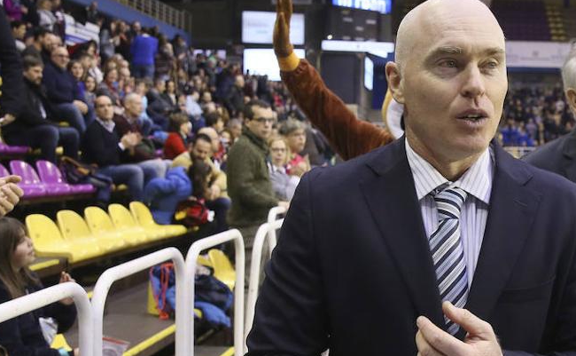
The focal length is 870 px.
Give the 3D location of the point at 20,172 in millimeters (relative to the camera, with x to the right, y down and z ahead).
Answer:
(-1898, -34, 6392)

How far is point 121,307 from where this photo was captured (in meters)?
4.98

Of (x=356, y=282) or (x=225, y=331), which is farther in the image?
(x=225, y=331)

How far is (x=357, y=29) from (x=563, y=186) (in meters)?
25.1

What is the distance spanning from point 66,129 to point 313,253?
254 inches

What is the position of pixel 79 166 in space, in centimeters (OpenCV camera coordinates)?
(-167, -9, 716)

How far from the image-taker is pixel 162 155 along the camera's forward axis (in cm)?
924

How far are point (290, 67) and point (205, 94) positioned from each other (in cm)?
1242

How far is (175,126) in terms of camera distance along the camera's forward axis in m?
9.42

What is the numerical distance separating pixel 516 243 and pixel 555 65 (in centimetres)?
3267

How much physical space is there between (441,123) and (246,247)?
4095 mm

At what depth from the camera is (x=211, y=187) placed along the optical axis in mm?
7041

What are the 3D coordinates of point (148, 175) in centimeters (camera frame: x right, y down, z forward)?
(-124, -2, 793)

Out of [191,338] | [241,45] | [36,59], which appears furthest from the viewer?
[241,45]

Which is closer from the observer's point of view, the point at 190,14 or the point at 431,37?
the point at 431,37

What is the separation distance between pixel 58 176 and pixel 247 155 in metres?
2.30

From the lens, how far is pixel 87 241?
5.81 meters

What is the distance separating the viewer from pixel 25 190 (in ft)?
20.0

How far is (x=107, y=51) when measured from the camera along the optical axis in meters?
14.3

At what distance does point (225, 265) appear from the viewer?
6.01m

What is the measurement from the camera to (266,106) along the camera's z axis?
527 cm

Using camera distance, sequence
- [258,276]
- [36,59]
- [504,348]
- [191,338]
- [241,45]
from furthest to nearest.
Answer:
[241,45] > [36,59] > [258,276] > [191,338] > [504,348]

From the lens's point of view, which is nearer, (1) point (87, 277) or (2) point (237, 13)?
(1) point (87, 277)
